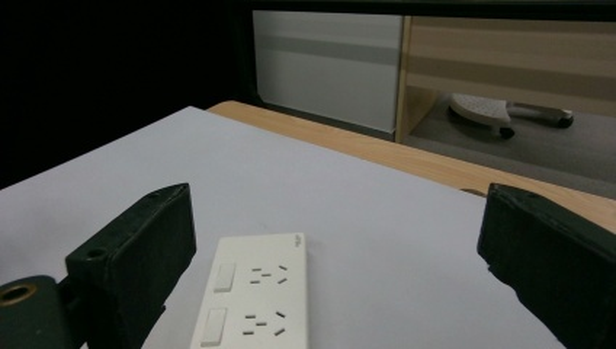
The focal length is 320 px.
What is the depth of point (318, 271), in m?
0.298
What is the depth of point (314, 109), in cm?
182.7
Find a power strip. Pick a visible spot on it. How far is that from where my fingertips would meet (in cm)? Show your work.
Where the fingertips would meet: pixel (332, 192), depth ≈ 11.2 cm
Power strip: pixel (253, 313), depth ≈ 24.0 cm
Forward = object depth − fingertip depth = 24.0 − 11.2 = 12.8 cm
Right of the fingertips ≈ -5.0 cm
Down from the fingertips ≈ 10.0 cm
Straight-line distance = √(forward² + right² + down²) = √(12.8² + (-5.0)² + 10.0²) = 17.0 cm
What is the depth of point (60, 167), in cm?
49.1
